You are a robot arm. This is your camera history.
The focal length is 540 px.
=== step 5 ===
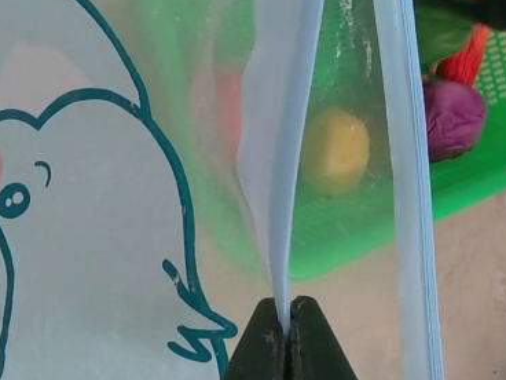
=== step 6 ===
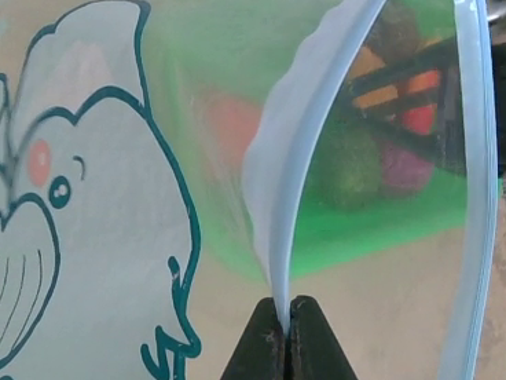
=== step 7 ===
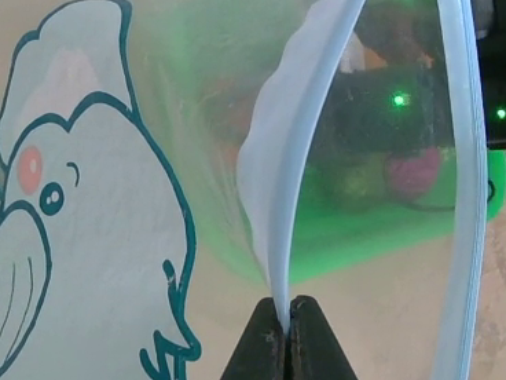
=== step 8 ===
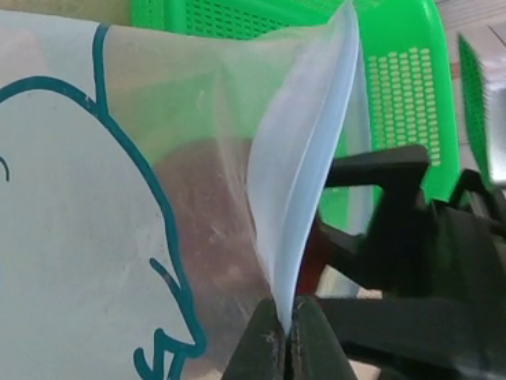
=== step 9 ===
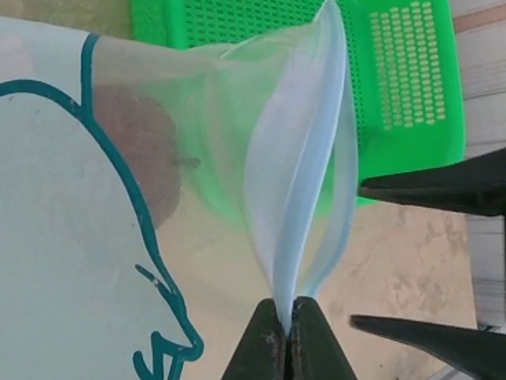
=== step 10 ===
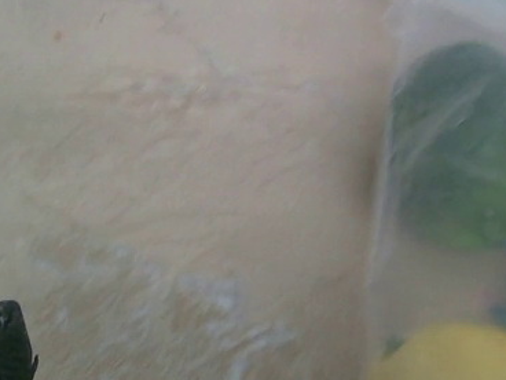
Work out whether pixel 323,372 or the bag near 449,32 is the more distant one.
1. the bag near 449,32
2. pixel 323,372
1.
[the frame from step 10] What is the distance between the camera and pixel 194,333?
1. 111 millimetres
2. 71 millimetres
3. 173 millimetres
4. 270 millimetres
3.
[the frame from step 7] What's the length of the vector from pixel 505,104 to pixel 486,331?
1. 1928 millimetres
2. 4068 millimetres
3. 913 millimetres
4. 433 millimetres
4.
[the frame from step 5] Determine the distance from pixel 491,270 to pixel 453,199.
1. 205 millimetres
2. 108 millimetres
1.
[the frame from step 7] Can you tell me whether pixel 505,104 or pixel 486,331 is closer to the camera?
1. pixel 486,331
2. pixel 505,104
2.
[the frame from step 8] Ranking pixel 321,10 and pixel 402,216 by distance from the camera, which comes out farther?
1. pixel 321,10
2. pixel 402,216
1.
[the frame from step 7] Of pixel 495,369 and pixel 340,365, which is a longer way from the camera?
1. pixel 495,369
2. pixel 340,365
1.
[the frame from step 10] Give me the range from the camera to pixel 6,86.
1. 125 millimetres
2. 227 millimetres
2.
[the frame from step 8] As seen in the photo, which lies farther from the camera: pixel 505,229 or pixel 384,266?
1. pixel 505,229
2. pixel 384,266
2.
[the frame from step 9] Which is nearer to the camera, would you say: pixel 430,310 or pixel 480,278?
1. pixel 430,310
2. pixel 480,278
1.
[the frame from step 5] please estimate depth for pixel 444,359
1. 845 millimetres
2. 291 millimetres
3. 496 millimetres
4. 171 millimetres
3.
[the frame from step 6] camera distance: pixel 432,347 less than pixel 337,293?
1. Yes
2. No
2.
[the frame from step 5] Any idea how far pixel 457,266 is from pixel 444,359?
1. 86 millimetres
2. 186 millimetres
1.
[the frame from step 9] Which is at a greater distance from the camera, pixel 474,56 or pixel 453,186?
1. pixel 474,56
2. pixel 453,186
1.
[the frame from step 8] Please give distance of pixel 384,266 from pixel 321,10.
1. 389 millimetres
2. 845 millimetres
1.
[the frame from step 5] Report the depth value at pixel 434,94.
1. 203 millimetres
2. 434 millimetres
2.
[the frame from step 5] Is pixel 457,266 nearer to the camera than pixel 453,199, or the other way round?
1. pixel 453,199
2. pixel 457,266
1.
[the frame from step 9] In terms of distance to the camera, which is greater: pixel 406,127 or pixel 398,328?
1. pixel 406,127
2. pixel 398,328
1.
